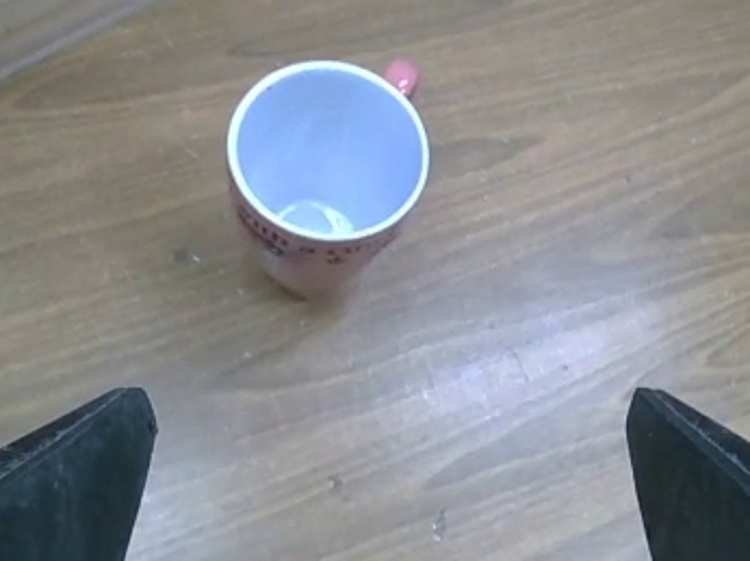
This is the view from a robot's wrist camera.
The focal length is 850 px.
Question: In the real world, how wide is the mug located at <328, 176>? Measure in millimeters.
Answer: 74

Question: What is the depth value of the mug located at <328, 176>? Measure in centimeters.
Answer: 34.8

